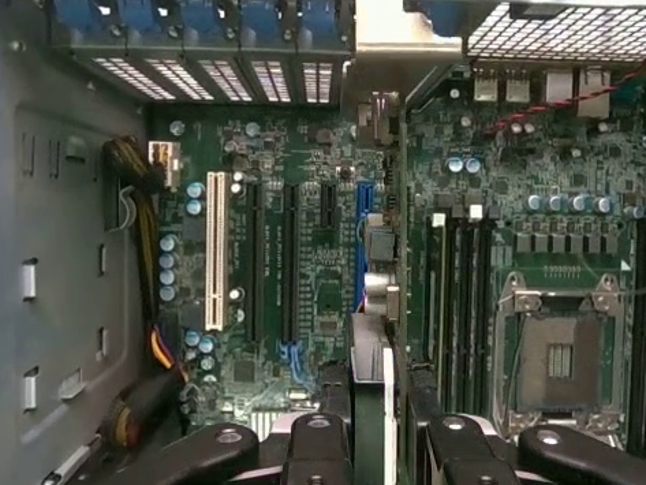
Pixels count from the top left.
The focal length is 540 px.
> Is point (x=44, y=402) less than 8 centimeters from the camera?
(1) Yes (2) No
2
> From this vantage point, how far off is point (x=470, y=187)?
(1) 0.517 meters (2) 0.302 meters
2
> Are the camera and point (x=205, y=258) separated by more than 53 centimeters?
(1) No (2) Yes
1
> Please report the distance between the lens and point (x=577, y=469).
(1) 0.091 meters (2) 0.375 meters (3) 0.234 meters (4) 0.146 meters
1
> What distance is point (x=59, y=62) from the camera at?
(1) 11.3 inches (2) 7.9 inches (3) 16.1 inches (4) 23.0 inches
2
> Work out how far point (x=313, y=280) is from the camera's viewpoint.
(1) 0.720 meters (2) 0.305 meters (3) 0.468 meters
2
